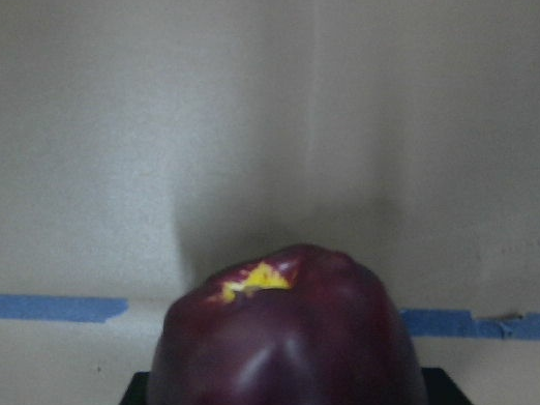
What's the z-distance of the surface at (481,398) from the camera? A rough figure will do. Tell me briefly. Estimated at 16 centimeters.
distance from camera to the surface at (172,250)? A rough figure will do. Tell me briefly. It's about 15 centimeters away.
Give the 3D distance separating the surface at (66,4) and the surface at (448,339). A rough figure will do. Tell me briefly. Looks like 15 centimeters.
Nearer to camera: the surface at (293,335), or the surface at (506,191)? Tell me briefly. The surface at (293,335), by the look of it.
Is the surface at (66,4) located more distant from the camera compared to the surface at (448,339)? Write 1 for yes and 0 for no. 0
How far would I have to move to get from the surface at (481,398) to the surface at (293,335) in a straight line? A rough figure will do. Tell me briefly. Straight line: 9 centimeters.
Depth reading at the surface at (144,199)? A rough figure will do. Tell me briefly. Approximately 15 centimeters.
